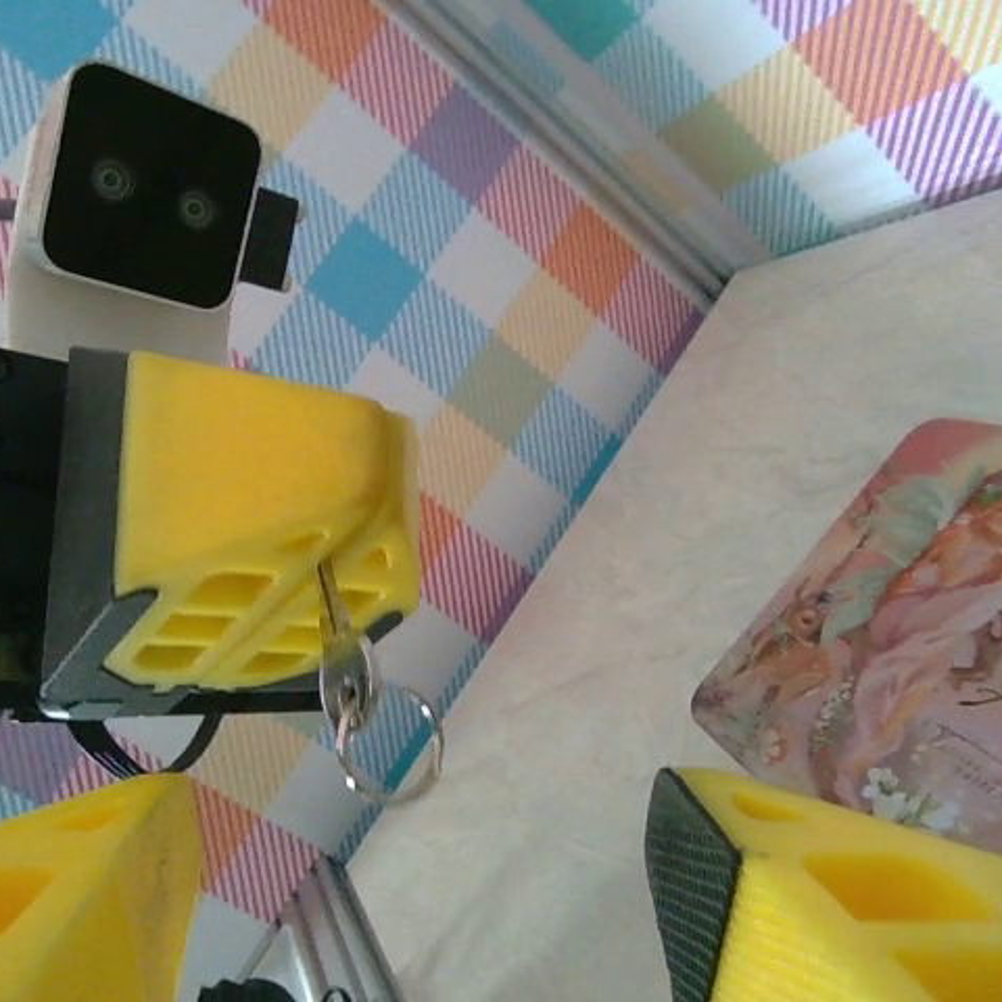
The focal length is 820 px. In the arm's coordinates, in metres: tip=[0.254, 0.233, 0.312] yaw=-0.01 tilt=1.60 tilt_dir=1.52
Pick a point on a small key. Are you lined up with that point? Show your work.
Small key: at (335, 627)
Spot straight below the gripper: right of the image
Offset right in the image ~ -0.007 m
Offset up in the image ~ 0.037 m
Image right, in the arm's axes = (cos(yaw), sin(yaw)) = (cos(-0.01), sin(-0.01)) = (1.000, -0.010)
Image up, in the arm's axes = (-sin(yaw), cos(yaw)) = (0.010, 1.000)
Move = offset right * image right + offset up * image up = -0.007 * (1.000, -0.010) + 0.037 * (0.010, 1.000) = (-0.007, 0.037) m
New position = tip + move = (0.254, 0.233) + (-0.007, 0.037) = (0.247, 0.270) m
Distance to move = sqrt((-0.007)**2 + 0.037**2) = 0.038 m
Lined up (within 0.02 m)? 0.038 >= 0.02, so no
